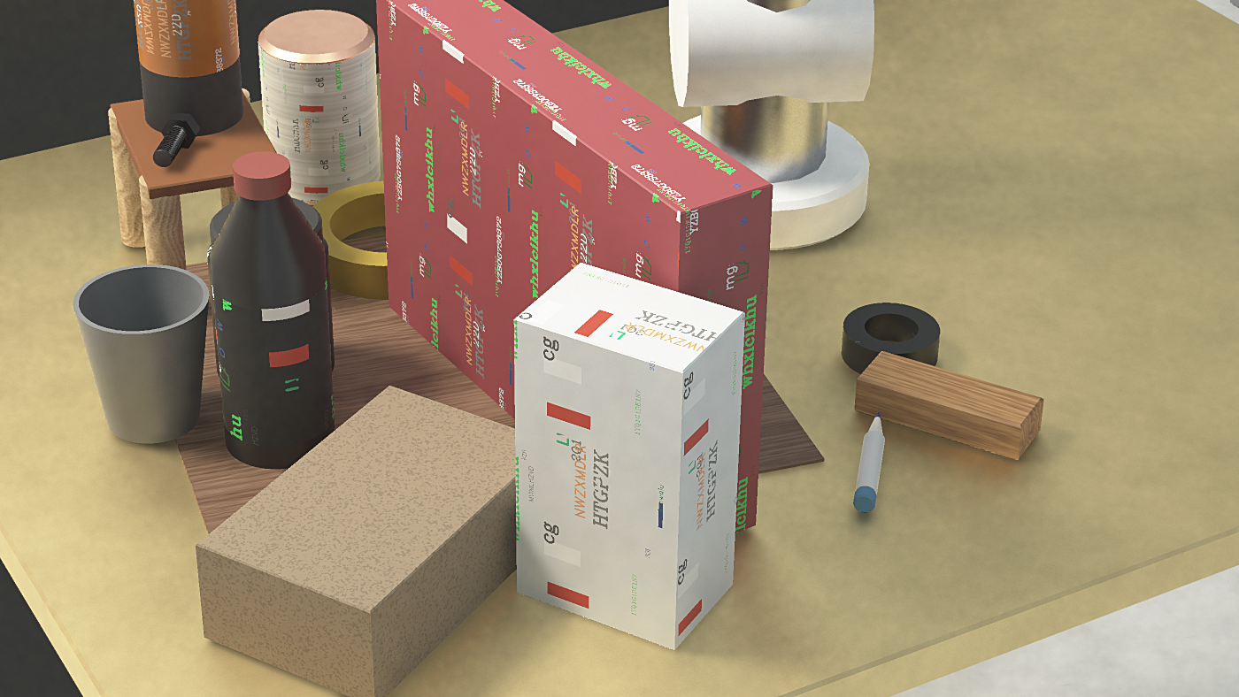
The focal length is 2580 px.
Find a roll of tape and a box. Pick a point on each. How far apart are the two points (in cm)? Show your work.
Roll of tape: pixel (888, 326), depth ≈ 154.4 cm
Box: pixel (627, 452), depth ≈ 125.1 cm
Gap across the image ≈ 17.0 cm
Depth gap = 154.4 - 125.1 = 29.3 cm
Straight-line distance = sqrt(gap across the image^2 + depth gap^2) = sqrt(17.0^2 + 29.3^2) = 33.9 cm
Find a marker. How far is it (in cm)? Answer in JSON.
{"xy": [869, 467], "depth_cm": 141.6}
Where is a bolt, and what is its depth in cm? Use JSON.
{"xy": [175, 138], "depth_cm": 152.8}
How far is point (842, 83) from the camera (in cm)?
159.9
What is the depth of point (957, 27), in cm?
192.1
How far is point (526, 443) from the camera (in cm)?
128.3
